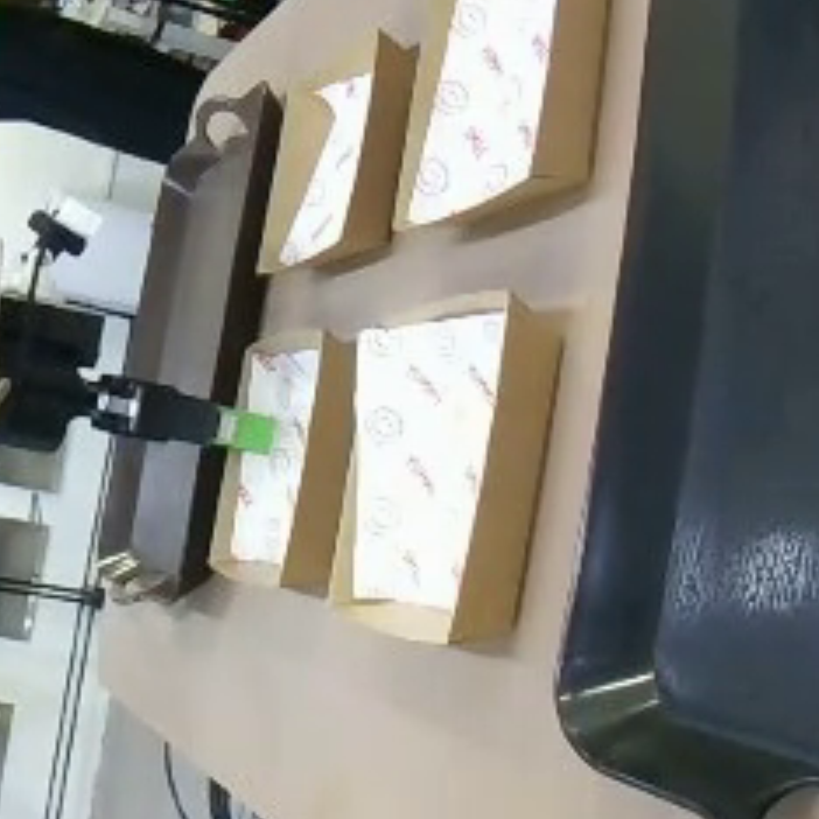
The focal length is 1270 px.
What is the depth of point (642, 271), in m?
0.409
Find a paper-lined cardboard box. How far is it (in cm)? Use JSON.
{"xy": [299, 379], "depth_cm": 74.8}
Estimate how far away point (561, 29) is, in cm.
48.1
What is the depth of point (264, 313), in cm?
87.6
